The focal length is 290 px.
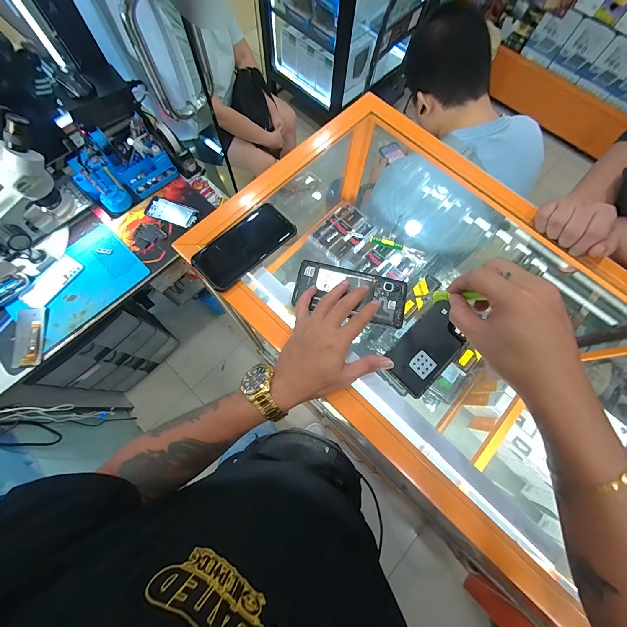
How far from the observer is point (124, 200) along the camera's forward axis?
865 millimetres

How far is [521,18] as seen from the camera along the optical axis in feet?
5.36

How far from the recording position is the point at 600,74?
1573 mm

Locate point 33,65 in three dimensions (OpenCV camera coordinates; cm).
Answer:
(-118.0, -104.6, 121.1)

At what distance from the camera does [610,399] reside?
0.76 m

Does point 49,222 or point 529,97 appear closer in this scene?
point 49,222

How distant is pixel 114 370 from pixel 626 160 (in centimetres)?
157.0

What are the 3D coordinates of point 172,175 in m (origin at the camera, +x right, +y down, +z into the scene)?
(-0.449, -0.439, 0.914)

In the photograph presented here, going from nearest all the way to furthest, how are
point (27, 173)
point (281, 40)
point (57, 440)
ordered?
point (27, 173), point (57, 440), point (281, 40)

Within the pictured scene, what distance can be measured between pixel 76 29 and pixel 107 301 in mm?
677

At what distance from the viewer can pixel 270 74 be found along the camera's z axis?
184.7 cm

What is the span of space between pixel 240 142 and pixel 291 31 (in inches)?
38.71

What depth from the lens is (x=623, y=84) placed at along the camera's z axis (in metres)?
1.53

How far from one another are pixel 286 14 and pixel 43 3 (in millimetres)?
1311

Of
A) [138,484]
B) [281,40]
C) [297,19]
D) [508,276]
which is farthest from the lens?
[281,40]

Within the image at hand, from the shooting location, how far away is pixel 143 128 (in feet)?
2.75

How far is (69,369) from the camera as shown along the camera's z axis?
972 millimetres

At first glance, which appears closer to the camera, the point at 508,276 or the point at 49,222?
the point at 508,276

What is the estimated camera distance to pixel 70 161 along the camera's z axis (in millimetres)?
1167

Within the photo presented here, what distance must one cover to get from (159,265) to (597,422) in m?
0.94

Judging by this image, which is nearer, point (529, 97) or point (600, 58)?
point (600, 58)

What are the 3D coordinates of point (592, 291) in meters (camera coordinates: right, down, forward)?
(0.697, -0.054, 0.719)

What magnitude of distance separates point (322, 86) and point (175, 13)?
131.9 cm
